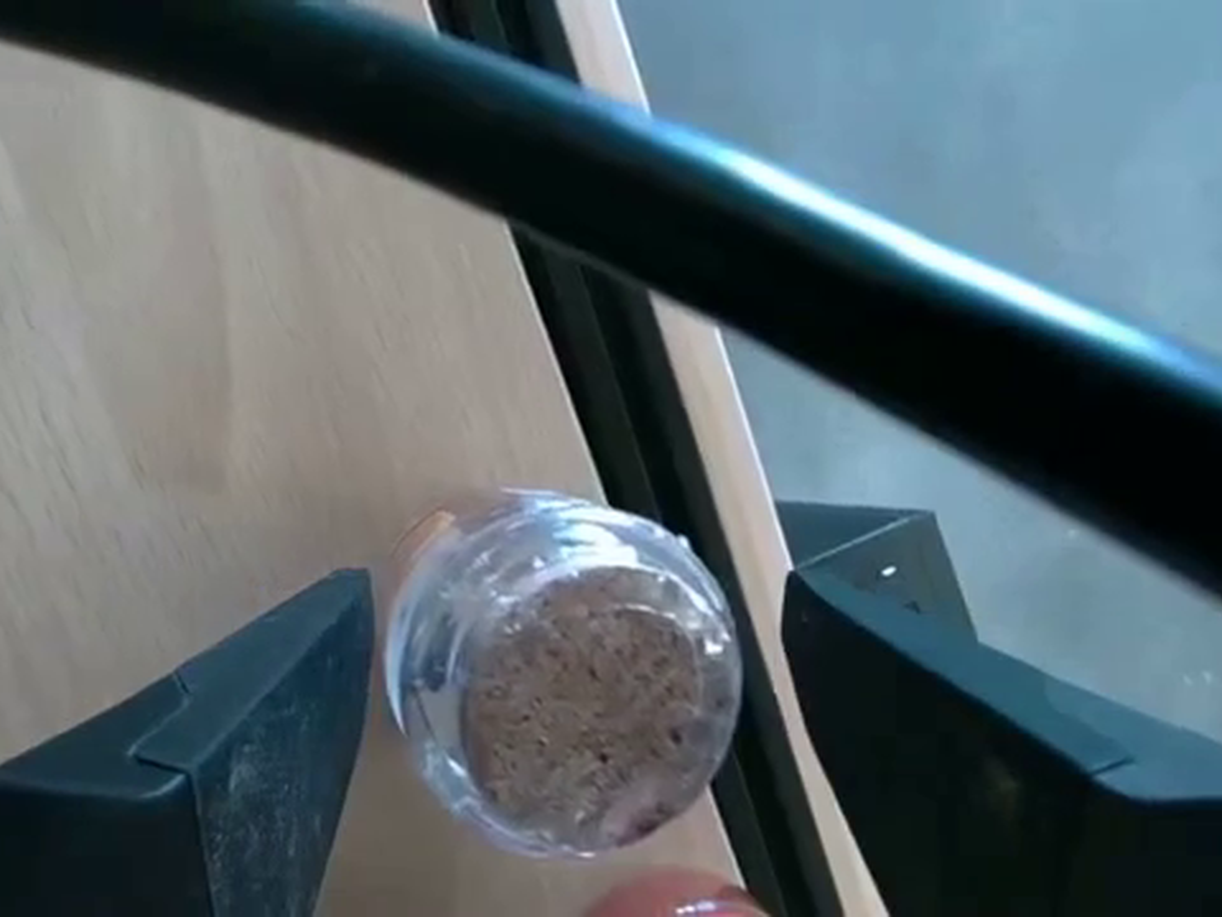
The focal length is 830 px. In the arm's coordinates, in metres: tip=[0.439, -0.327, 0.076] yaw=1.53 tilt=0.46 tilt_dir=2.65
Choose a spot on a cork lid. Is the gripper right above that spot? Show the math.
Cork lid: at (563, 676)
Spot straight below the gripper: (583, 604)
Error right in the image ≈ -0.007 m
Error up in the image ≈ -0.007 m
Image right, in the arm's axes = (cos(yaw), sin(yaw)) = (cos(1.53), sin(1.53)) = (0.041, 0.999)
Image up, in the arm's axes = (-sin(yaw), cos(yaw)) = (-0.999, 0.041)
Move = error right × image right + error up × image up = -0.007 × (0.041, 0.999) + (-0.007) × (-0.999, 0.041) = (0.007, -0.007) m
Target = tip + move = (0.439, -0.327) + (0.007, -0.007) = (0.446, -0.334) m
Distance to move = √(0.007² + (-0.007)²) = 0.010 m
Lined up (within 0.02 m)? 0.010 < 0.02, so yes
